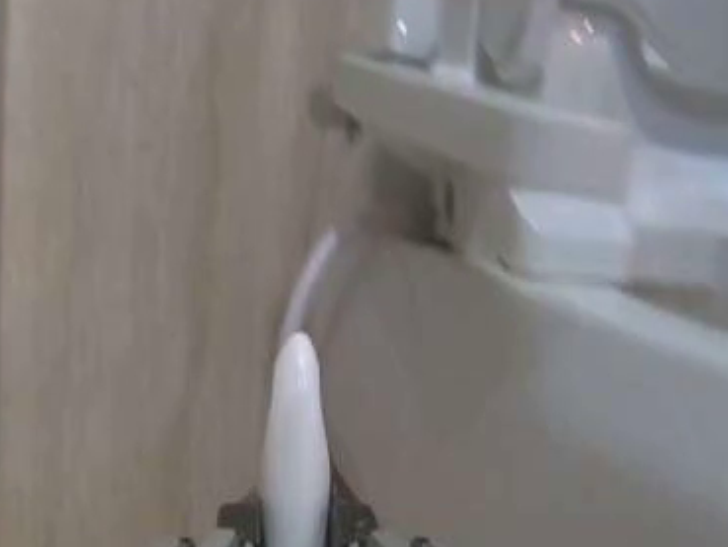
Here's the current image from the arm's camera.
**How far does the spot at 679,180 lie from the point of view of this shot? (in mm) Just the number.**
544

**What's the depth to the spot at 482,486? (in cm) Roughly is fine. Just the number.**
42

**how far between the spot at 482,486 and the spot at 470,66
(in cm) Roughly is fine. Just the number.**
25

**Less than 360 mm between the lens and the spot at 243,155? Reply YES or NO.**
NO.

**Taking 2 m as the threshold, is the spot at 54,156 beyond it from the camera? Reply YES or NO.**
NO.

